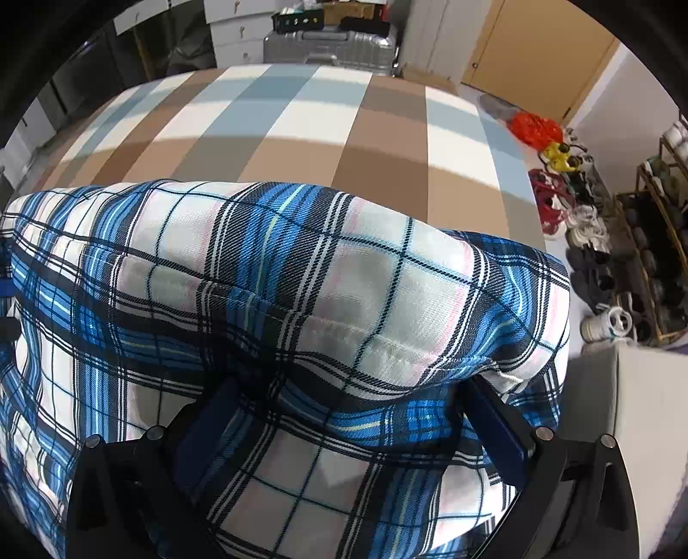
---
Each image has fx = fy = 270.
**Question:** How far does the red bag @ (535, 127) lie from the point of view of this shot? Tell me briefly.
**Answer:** Around 33.3 inches.

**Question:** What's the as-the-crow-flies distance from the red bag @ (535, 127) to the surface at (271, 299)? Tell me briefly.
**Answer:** I get 55.3 inches.

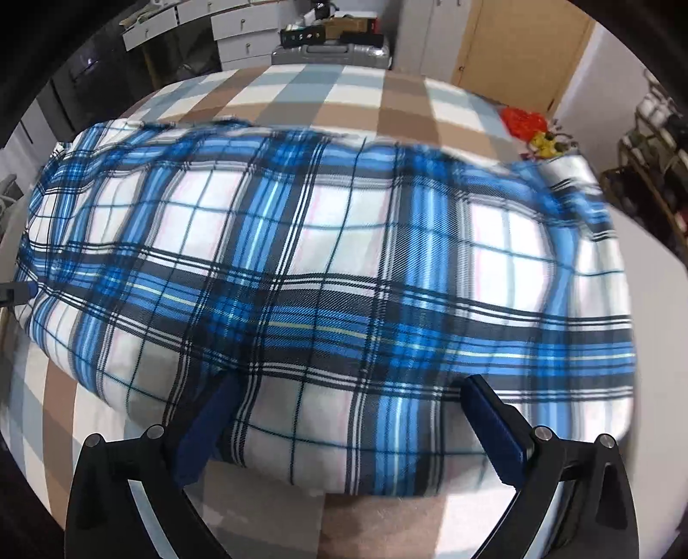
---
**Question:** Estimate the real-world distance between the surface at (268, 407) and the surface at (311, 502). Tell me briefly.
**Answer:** 2.1 inches or so.

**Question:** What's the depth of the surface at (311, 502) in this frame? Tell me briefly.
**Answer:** 3.8 inches from the camera.

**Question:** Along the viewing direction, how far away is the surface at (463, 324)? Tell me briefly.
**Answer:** That's 4.4 inches.

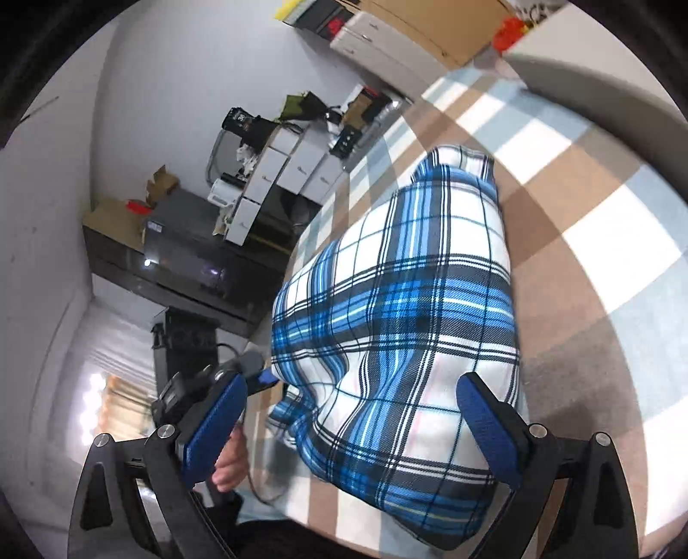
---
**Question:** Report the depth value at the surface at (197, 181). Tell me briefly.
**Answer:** I'd estimate 71.5 inches.

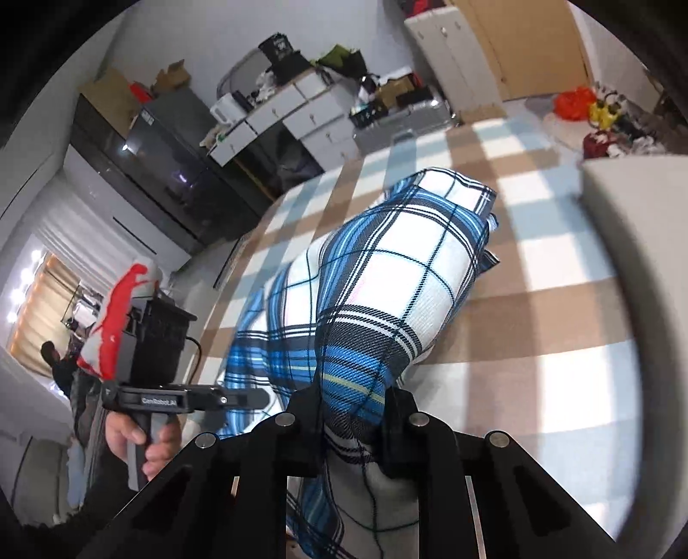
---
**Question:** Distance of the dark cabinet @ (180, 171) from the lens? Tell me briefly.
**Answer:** Roughly 61.0 inches.

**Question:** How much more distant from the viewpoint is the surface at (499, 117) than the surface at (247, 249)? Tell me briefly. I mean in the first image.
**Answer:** Close to 36.3 inches.

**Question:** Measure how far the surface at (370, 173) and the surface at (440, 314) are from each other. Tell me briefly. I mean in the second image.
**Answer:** They're about 3.3 inches apart.

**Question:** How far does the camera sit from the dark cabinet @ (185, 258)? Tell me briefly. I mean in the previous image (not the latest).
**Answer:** Depth: 73.0 inches.

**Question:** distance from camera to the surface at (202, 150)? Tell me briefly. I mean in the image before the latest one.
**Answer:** Estimated at 63.3 inches.

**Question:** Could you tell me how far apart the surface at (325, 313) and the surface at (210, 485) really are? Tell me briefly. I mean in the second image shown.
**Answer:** Best guess: 4.3 inches.

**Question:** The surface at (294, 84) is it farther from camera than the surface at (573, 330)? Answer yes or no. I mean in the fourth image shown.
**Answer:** yes

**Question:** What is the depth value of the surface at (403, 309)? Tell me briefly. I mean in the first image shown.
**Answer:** Its depth is about 3.0 inches.

